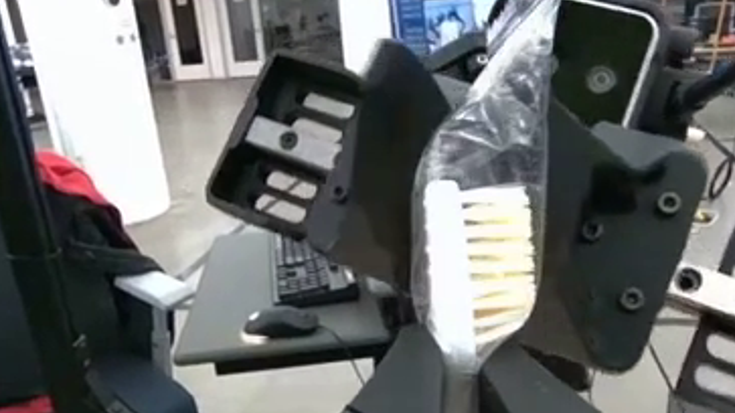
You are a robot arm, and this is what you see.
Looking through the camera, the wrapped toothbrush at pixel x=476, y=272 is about 10.0 centimetres away.
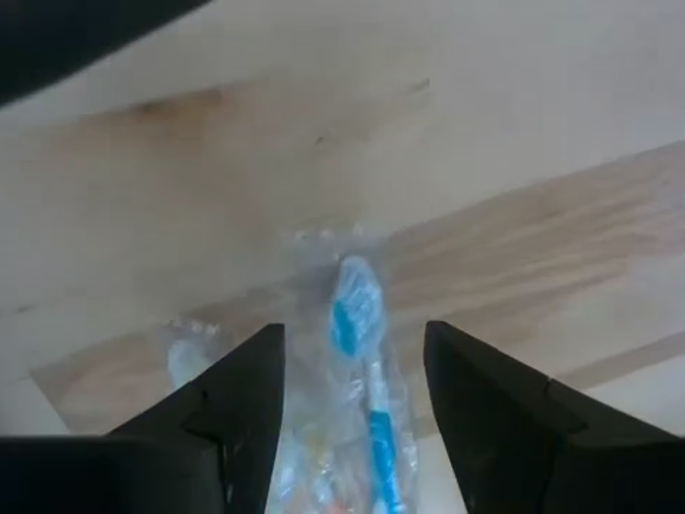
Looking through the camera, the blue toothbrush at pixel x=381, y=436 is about 17.3 centimetres away.
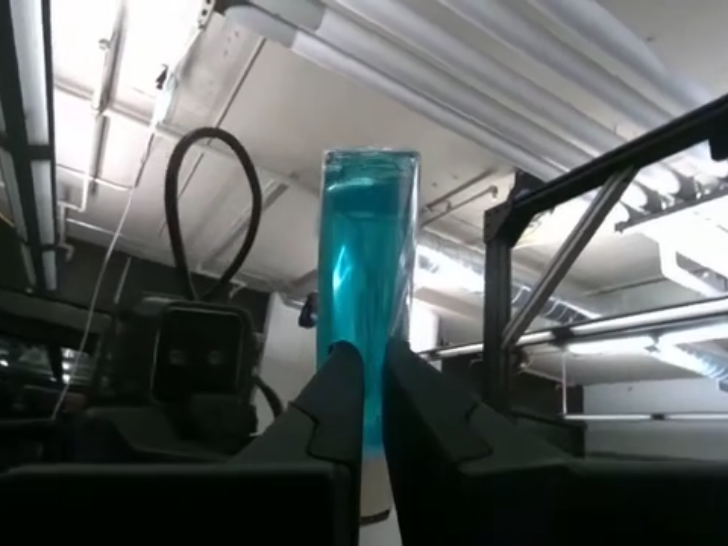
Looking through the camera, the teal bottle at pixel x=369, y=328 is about 10.1 centimetres away.
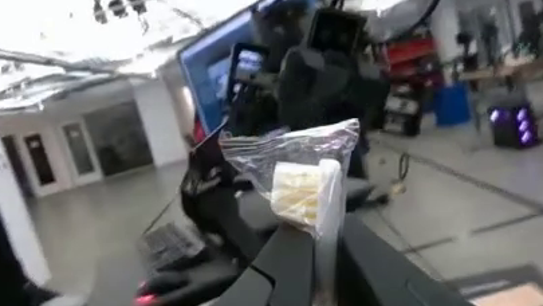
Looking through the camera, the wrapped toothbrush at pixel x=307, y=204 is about 9.5 centimetres away.
